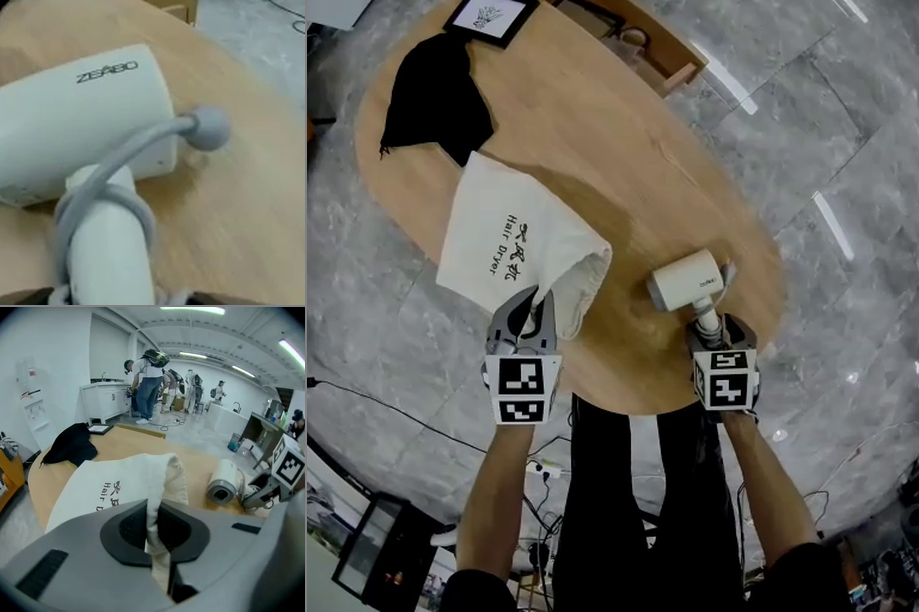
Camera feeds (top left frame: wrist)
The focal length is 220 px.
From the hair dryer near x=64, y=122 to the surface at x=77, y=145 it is 1.2 cm.
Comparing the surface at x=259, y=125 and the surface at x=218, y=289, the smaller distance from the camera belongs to the surface at x=218, y=289.
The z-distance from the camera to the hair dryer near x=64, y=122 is 9.5 cm.
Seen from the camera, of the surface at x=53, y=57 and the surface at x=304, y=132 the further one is the surface at x=53, y=57.
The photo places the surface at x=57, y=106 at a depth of 9.5 cm.
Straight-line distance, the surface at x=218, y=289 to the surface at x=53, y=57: 26.9 cm.
